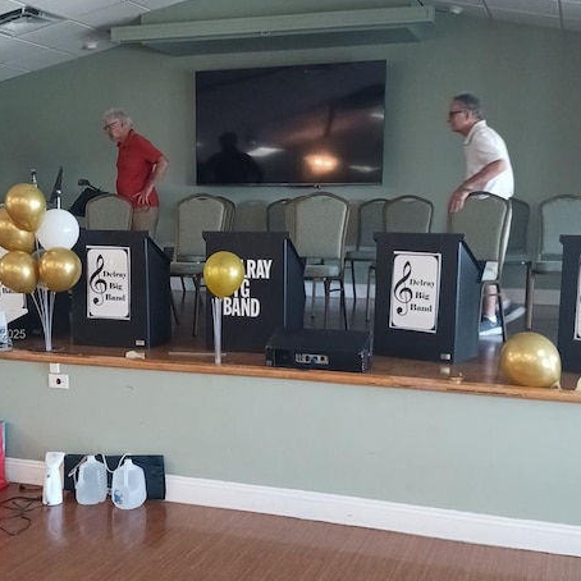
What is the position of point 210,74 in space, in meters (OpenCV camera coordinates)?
(-0.76, -2.04, 8.01)

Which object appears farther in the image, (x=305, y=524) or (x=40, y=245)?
(x=40, y=245)

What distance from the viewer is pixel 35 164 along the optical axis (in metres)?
8.86

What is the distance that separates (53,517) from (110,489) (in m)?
0.29

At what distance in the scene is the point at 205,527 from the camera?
3.28 m

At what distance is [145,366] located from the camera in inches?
141

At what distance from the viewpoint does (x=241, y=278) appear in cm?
361

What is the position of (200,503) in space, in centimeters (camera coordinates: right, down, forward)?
(-39, 91, 353)

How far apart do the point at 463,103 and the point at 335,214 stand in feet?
3.33

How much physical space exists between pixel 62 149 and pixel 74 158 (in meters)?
0.18

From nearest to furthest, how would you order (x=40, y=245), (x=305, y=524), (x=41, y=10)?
1. (x=305, y=524)
2. (x=40, y=245)
3. (x=41, y=10)

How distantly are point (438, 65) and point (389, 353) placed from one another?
425 cm

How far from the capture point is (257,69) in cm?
785

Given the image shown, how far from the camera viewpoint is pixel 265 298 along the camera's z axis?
3.94 metres

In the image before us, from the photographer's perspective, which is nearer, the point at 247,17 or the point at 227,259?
the point at 227,259

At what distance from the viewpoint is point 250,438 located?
3461mm

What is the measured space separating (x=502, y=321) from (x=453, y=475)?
1.82 m

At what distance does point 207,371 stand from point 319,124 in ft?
15.1

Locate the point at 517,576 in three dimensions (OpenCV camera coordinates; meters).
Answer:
(0.80, 1.00, 2.90)

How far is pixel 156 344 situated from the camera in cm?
405

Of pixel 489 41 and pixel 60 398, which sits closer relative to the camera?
pixel 60 398

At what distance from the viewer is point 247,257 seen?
396 centimetres

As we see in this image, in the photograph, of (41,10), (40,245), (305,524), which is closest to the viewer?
(305,524)
